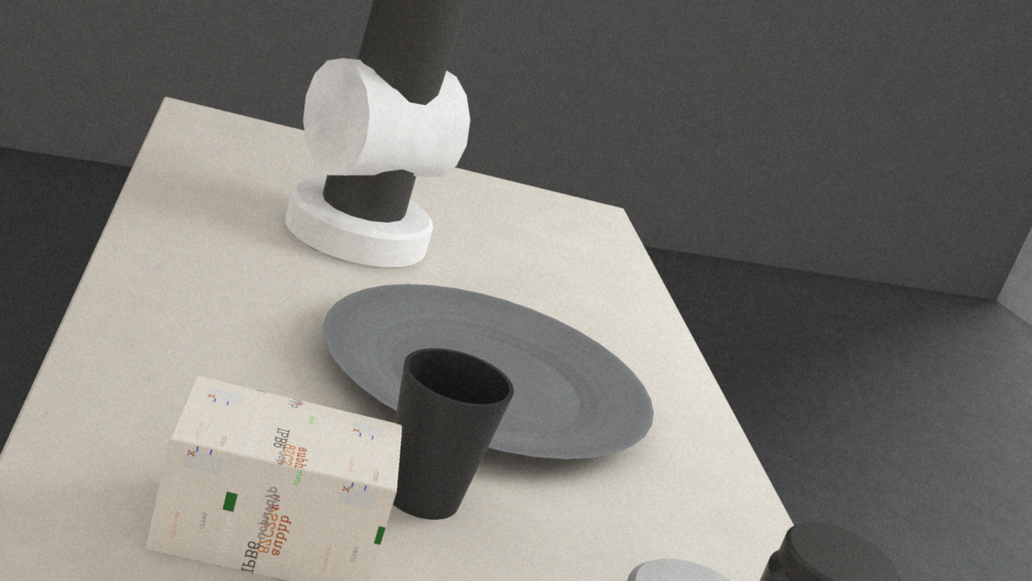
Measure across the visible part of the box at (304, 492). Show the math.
Actual size ≈ 12.4 cm
Edge pixels: (164, 461), (390, 511)
Size in the image = √((390 − 164)² + (511 − 461)²) = 231 px
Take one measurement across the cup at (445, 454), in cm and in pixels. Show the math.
Actual size ≈ 10.8 cm
Edge pixels: (435, 519), (463, 352)
Size in the image = √((463 − 435)² + (519 − 352)²) = 169 px
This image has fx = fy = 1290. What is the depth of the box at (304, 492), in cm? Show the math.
Distance from the camera = focal length × actual size ÷ size in the image = 1290 × 12.4 ÷ 231 = 69.2 cm
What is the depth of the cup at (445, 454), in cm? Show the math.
Distance from the camera = focal length × actual size ÷ size in the image = 1290 × 10.8 ÷ 169 = 82.4 cm
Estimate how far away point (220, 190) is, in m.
1.223
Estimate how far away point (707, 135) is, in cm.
389.8
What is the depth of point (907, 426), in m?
3.309
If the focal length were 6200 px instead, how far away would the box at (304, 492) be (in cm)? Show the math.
Distance from the camera = focal length × actual size ÷ size in the image = 6200 × 12.4 ÷ 231 = 332.8 cm
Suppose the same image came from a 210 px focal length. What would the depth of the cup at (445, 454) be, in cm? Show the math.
Distance from the camera = focal length × actual size ÷ size in the image = 210 × 10.8 ÷ 169 = 13.4 cm
